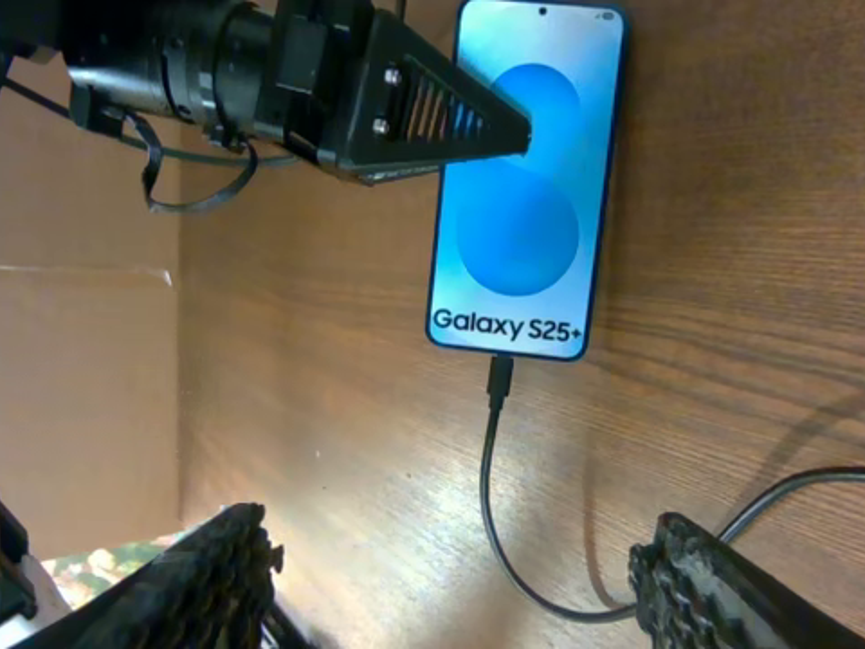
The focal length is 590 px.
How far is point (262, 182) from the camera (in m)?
0.608
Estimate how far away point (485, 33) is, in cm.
26.1
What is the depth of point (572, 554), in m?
0.293
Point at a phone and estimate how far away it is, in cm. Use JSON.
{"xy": [541, 51], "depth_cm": 25.6}
